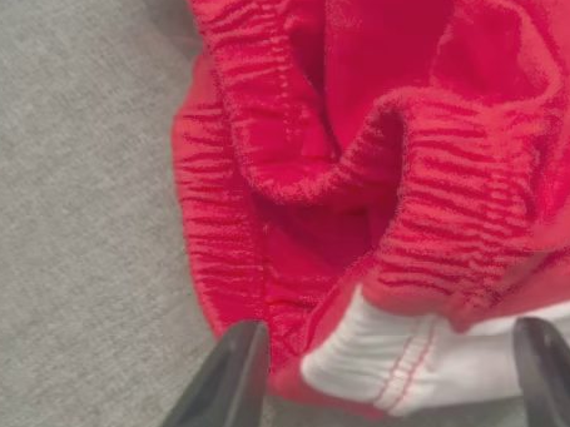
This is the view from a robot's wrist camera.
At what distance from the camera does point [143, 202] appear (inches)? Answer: About 6.4 in.
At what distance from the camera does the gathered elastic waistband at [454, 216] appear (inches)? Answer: About 3.7 in.
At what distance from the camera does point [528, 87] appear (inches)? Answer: About 4.4 in.
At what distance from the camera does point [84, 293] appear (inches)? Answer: About 6.0 in.
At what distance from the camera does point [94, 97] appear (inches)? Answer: About 7.3 in.
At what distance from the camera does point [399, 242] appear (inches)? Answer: About 3.7 in.
